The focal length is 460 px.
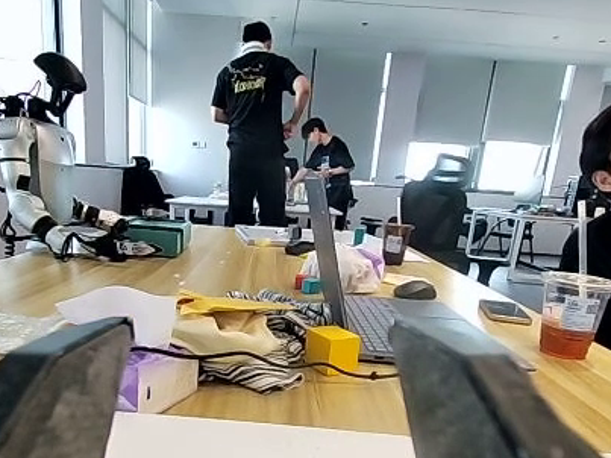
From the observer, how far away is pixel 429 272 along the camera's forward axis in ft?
4.091

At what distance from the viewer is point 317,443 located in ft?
1.219

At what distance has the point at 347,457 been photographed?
35.7 cm

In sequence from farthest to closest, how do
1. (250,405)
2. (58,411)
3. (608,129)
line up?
(608,129)
(250,405)
(58,411)

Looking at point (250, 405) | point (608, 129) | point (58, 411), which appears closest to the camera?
point (58, 411)

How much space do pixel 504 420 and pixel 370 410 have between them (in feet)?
1.456

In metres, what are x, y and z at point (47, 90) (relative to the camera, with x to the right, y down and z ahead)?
(-0.729, -0.392, 1.283)

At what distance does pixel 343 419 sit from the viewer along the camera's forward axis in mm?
447

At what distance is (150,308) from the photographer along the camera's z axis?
436 mm

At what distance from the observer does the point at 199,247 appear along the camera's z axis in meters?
1.348

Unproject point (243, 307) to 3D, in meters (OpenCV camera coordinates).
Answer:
(-0.071, 0.090, 0.516)

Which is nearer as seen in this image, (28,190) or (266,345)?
(266,345)

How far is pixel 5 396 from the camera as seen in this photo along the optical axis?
5.5cm

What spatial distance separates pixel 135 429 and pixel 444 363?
359 millimetres

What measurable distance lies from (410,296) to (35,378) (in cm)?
93.9

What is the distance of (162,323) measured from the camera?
0.434 metres

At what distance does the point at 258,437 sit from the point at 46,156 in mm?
1187

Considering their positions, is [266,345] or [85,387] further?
[266,345]

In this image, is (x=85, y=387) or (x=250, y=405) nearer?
(x=85, y=387)

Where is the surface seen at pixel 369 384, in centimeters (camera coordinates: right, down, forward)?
(7.5, 18.3, 53.3)

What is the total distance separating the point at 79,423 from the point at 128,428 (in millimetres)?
342

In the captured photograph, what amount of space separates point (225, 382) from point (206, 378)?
2.1 centimetres

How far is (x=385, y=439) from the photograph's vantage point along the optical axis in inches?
15.35
